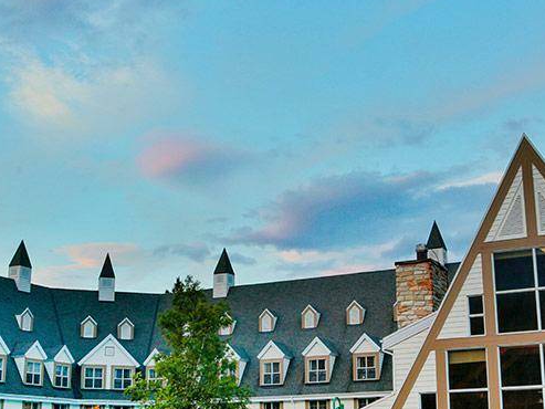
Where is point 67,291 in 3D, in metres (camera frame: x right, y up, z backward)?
(-13.77, -5.90, -56.00)

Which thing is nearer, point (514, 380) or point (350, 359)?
point (514, 380)

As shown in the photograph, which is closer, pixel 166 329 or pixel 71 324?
pixel 166 329

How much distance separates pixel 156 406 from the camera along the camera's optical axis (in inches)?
1294

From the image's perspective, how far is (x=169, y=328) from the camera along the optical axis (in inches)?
1330

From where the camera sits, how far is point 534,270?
21150mm

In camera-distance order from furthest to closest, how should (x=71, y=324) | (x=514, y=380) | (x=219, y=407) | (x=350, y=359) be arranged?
(x=71, y=324) → (x=350, y=359) → (x=219, y=407) → (x=514, y=380)

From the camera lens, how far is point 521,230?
70.8ft

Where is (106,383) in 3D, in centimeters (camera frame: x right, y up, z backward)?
(-1012, -1096, -5038)

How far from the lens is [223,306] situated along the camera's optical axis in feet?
114

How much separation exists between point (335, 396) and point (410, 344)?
800 inches

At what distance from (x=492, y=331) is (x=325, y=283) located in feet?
99.1

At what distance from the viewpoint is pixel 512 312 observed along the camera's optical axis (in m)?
21.1

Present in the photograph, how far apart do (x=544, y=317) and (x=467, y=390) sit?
2.74 m

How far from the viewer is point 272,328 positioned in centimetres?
5015

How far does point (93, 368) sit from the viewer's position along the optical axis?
5059 centimetres

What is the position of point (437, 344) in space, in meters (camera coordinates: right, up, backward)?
(4.38, -3.72, -21.48)

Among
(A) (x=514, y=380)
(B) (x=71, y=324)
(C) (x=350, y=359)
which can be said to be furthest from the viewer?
(B) (x=71, y=324)

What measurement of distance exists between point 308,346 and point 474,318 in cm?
2572

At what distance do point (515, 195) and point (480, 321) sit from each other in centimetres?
353

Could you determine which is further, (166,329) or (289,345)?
(289,345)

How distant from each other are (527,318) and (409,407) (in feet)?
12.6

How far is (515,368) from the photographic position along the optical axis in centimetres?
2062
